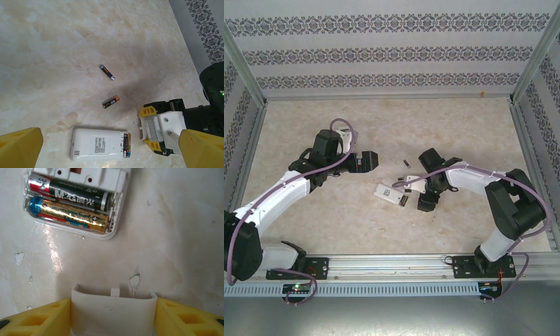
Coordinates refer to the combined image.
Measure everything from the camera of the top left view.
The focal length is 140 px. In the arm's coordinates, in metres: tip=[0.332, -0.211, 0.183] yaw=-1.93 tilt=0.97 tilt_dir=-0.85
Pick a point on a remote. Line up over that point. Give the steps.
Remote: at (98, 143)
Where the gripper would land: (51, 135)
Offset right in the image ≈ 0.078 m
Offset up in the image ≈ -0.011 m
Image right, in the arm's axes = (cos(yaw), sin(yaw)) = (cos(-1.93), sin(-1.93)) = (-0.352, -0.936)
Image up, in the arm's axes = (-sin(yaw), cos(yaw)) = (0.936, -0.352)
Move = offset right · image right + offset up · image up = 0.078 · (-0.352, -0.936) + (-0.011) · (0.936, -0.352) = (-0.038, -0.069) m
Goal = tip + move = (0.332, -0.211) + (-0.038, -0.069) = (0.294, -0.280) m
Distance to move = √((-0.038)² + (-0.069)²) = 0.079 m
Lined up to begin with (within 0.02 m)? 0.079 ≥ 0.02, so no
